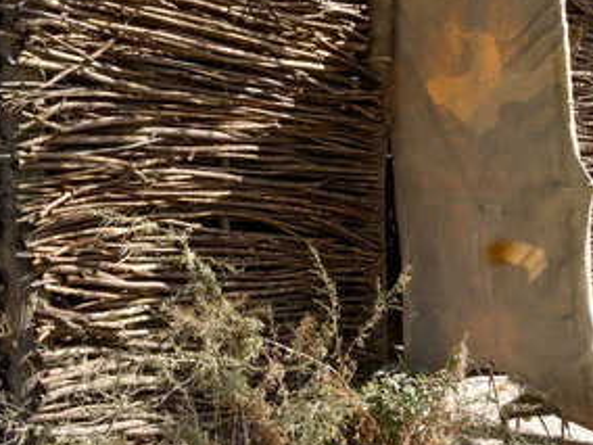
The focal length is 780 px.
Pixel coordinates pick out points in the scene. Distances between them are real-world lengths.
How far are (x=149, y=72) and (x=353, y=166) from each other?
118 centimetres

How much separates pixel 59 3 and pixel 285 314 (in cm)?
170

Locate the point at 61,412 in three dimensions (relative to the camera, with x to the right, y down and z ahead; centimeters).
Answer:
(-89, 71, 304)

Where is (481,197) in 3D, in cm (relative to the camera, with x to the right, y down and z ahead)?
(80, -11, 342)

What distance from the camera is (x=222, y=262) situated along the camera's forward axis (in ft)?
10.6

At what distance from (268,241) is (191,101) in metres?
0.74

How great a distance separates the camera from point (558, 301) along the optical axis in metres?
3.10

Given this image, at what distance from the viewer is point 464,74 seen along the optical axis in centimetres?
347

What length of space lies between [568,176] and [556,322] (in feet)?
1.86

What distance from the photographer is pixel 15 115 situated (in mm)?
2922

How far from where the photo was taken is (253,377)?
12.0 feet

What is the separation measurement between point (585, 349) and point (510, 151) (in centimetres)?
83

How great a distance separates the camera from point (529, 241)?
10.5 ft

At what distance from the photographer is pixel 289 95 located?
11.9ft

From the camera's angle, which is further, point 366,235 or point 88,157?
point 366,235

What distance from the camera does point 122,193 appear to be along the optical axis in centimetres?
317

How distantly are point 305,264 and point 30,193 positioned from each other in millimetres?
1341

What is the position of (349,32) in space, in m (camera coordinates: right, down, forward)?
(0.27, -0.95, 3.83)

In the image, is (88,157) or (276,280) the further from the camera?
(276,280)

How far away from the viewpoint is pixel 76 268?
3048mm

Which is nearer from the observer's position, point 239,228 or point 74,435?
point 74,435
